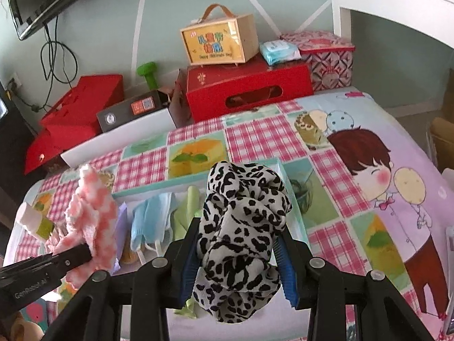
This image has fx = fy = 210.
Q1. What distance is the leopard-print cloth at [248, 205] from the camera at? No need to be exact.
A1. Roughly 0.10 metres.

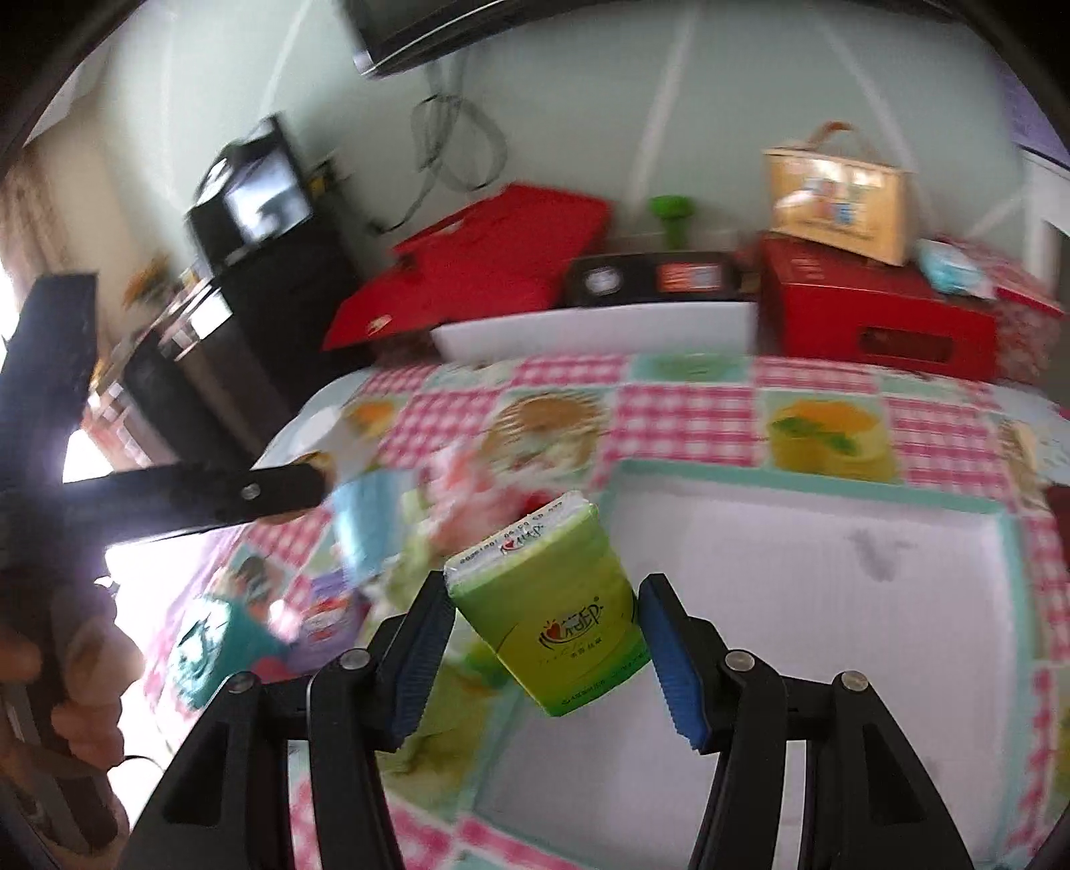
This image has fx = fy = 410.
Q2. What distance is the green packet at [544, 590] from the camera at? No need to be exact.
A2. Roughly 0.11 metres.

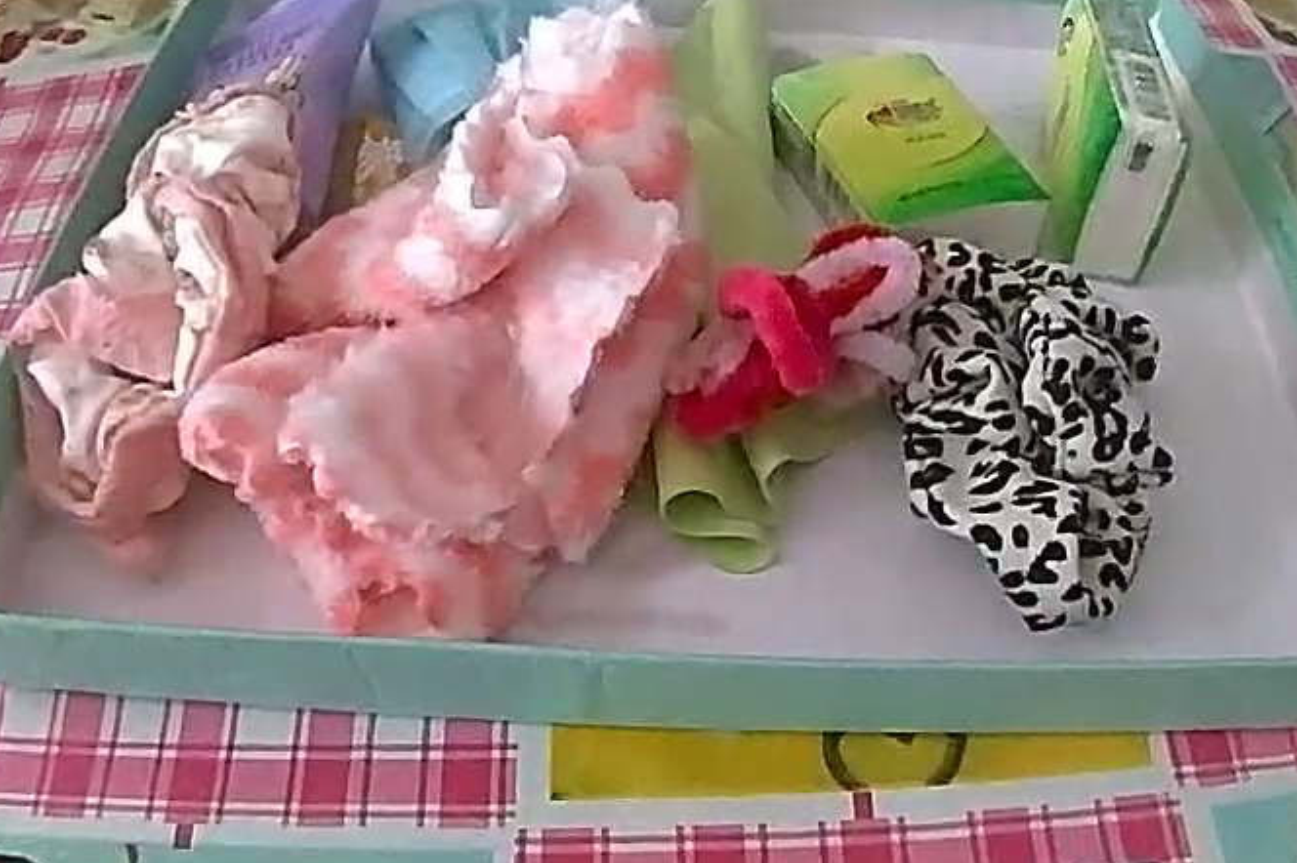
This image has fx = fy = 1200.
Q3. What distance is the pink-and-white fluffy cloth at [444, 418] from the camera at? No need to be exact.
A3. Roughly 0.21 metres.

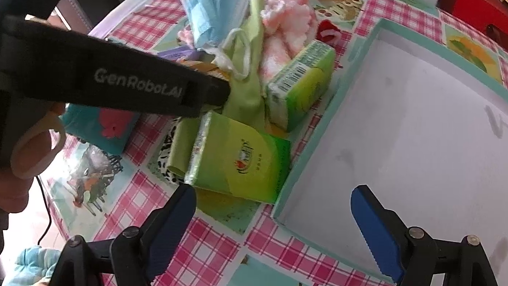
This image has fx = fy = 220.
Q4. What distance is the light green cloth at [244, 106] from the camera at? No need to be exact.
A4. Roughly 0.17 metres.

